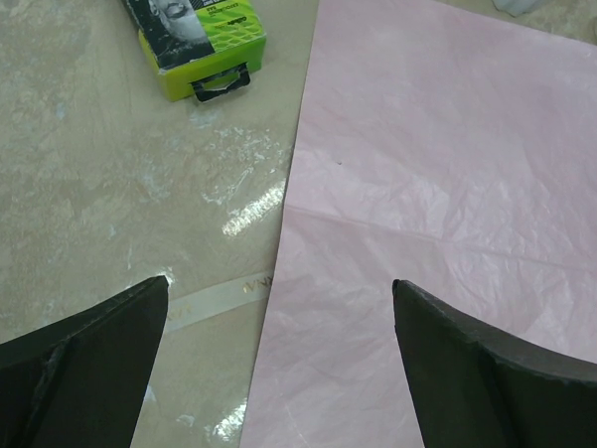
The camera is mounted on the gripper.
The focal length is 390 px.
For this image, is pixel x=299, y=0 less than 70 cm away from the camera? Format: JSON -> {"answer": true}
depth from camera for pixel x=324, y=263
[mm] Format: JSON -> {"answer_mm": 369}
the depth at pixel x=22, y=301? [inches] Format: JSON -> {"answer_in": 12.5}
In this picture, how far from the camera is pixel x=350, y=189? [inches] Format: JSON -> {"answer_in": 15.2}
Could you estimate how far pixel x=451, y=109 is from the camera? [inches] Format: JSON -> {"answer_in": 16.6}
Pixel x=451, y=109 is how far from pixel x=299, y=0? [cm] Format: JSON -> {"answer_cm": 20.0}
